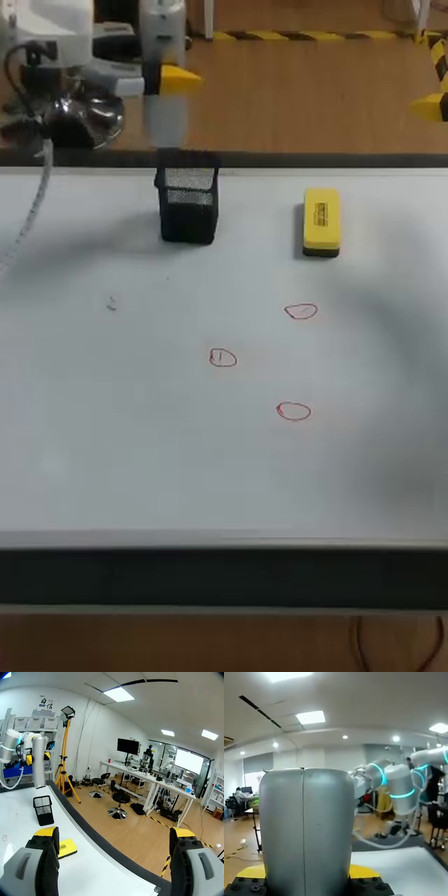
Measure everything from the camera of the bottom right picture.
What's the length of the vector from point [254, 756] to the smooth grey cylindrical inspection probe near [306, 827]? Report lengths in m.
5.874 m
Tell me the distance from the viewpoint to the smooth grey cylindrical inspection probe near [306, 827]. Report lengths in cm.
6.2 cm
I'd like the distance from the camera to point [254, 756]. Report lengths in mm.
4849 mm
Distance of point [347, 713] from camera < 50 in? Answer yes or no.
no
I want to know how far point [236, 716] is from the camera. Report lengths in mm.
2078 mm
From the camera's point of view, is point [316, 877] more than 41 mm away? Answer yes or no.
yes
